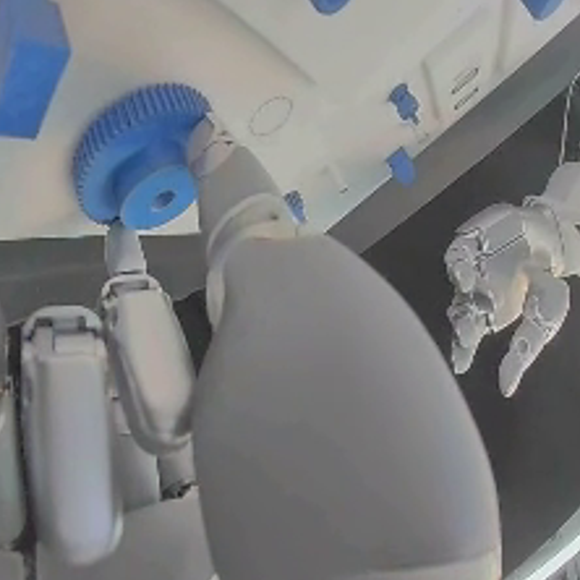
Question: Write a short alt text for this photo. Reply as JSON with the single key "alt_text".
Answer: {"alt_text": "A grey robotic hand holding a blue gear near a white surface, with another robotic hand to the right"}

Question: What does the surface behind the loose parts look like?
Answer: It is a smooth, whitish surface with a dark area beyond its edge.

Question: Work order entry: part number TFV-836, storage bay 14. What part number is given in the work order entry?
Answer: The part number given is TFV-836.

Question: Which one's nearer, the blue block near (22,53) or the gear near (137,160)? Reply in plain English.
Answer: Looks like the blue block.

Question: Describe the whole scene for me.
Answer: A grey robotic hand in the foreground grips a blue toothed gear with its fingertips. Several smaller blue pieces sit on a pale surface nearby, and a second robotic hand is visible on the right against a dark background.

